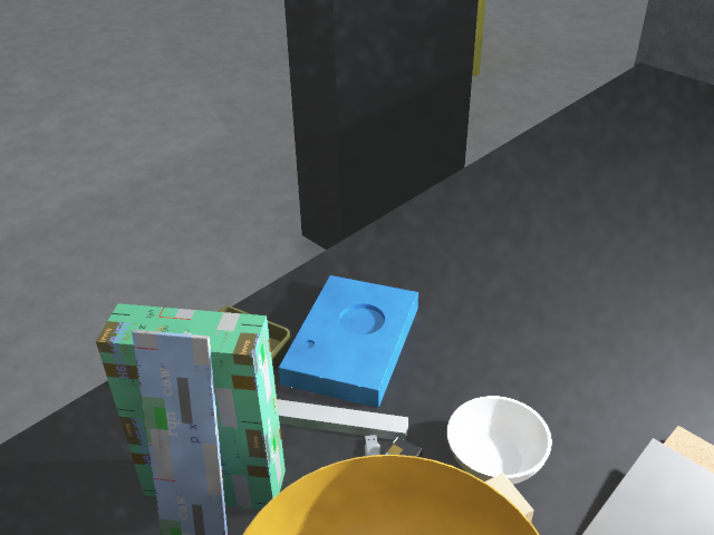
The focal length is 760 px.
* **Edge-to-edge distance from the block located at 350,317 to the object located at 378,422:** 1.9 cm
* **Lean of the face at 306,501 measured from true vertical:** 8°
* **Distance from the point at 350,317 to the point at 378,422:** 16.1 cm
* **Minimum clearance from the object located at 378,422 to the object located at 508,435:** 4.8 cm
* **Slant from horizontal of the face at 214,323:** 0°
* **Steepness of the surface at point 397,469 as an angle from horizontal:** 86°
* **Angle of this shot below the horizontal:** 38°
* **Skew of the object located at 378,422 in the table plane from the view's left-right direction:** 11°
